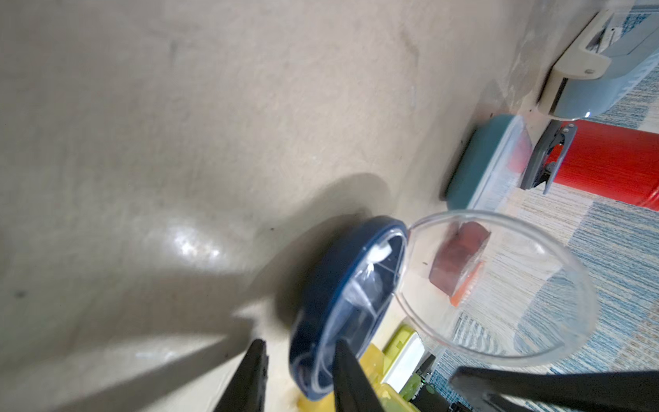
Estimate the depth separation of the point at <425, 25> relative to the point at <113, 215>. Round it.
4 centimetres.
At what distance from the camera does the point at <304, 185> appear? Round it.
7 centimetres.
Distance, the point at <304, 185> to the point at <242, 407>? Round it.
5 centimetres.
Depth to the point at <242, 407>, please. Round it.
6 centimetres.
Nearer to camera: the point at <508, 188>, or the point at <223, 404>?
The point at <223, 404>.
